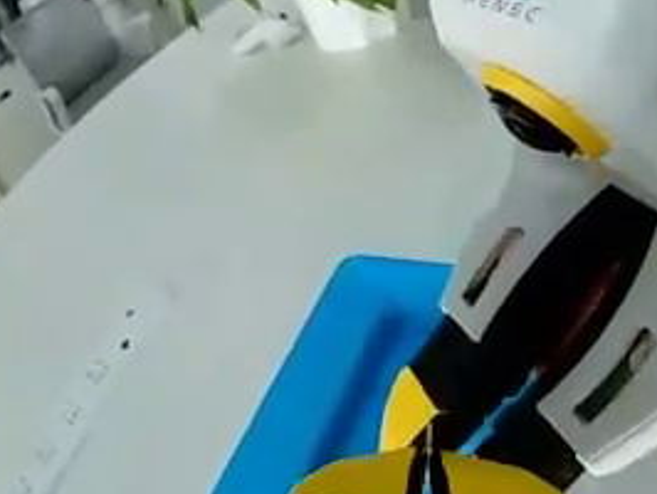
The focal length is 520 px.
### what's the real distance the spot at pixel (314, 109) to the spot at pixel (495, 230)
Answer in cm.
43

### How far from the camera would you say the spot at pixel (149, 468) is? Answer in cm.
32

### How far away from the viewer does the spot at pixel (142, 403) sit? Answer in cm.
36

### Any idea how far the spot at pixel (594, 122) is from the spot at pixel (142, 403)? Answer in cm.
37

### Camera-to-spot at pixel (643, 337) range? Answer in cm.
11

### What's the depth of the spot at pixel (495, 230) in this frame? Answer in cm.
15

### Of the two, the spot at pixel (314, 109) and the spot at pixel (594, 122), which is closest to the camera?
spot at pixel (594, 122)

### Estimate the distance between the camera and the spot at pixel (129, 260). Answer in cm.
49

